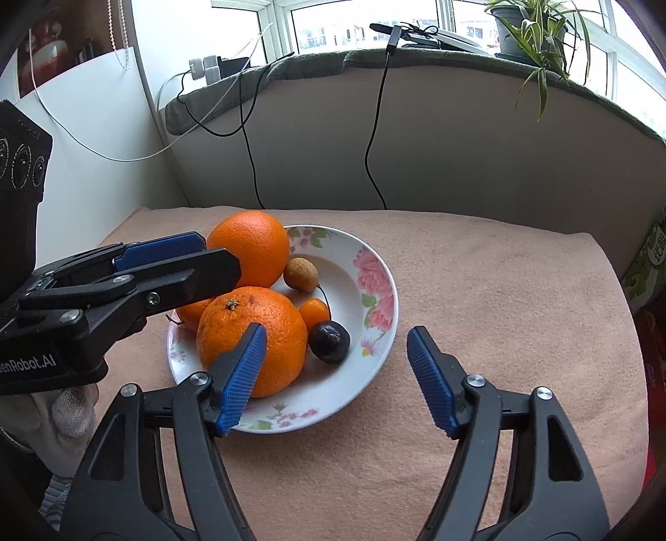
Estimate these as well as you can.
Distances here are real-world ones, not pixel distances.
The vector from the point at (475, 272) to the point at (262, 155) has a length of 39 centimeters.
In the comparison between the point at (330, 421) and the point at (475, 272), the closer to the camera is the point at (330, 421).
The camera depth at the point at (262, 155) is 42 centimeters.
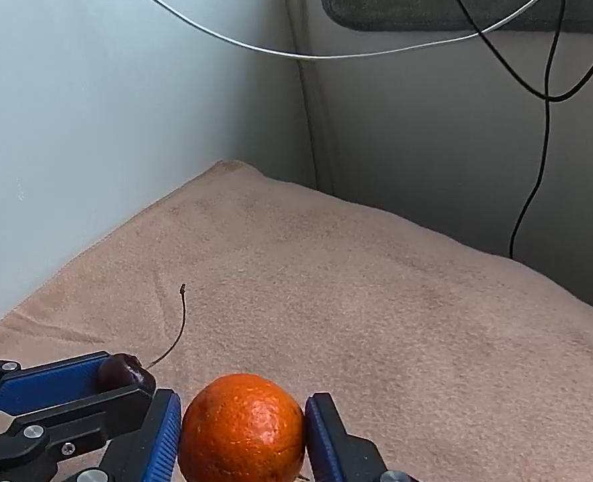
The vector from the point at (87, 273) to the point at (328, 14) has a length of 33 centimeters.
In the comparison between the point at (65, 183) and the point at (328, 14), the closer to the camera is the point at (65, 183).
The camera depth at the point at (278, 86) is 43 centimeters.
